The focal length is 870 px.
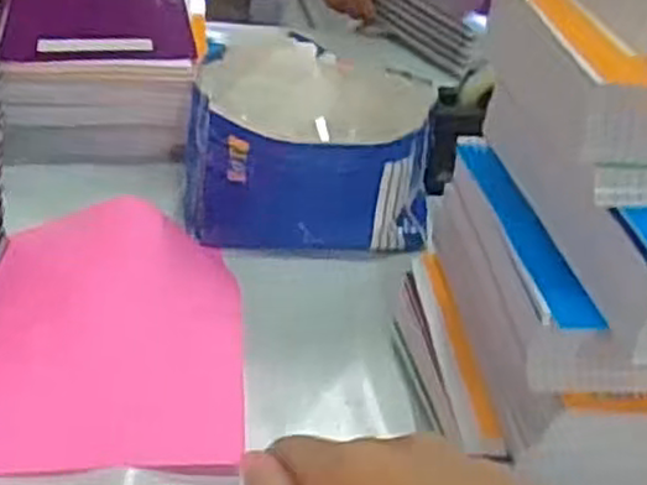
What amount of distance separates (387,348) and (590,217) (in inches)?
11.16

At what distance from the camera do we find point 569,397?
48.6cm

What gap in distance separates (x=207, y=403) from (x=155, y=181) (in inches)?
11.85

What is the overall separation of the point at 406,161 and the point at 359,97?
7.11 inches

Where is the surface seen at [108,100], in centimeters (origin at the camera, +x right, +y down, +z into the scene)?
(-21.1, -13.9, 84.8)

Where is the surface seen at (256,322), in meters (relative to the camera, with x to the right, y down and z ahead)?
(-0.053, 0.064, 0.696)

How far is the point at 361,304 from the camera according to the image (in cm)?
72.3

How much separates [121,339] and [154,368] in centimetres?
3.2

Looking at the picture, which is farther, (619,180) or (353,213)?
(353,213)

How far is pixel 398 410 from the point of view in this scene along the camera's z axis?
0.669m

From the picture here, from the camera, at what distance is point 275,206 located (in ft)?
2.367

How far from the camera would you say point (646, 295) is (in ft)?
1.356

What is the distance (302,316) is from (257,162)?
0.129 meters

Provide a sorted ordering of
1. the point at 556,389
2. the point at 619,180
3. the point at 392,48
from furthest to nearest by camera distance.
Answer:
the point at 392,48 > the point at 556,389 > the point at 619,180

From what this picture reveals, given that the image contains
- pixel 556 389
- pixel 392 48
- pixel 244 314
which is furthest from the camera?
pixel 392 48

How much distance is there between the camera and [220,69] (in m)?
0.786

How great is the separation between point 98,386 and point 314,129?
355mm

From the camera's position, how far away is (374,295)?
2.392ft

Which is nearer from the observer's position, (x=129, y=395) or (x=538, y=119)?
(x=538, y=119)

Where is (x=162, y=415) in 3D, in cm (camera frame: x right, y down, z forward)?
(-11.8, 12.7, 63.5)

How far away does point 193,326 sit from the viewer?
671mm

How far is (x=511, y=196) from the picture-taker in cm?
55.2

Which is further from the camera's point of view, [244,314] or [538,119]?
[244,314]
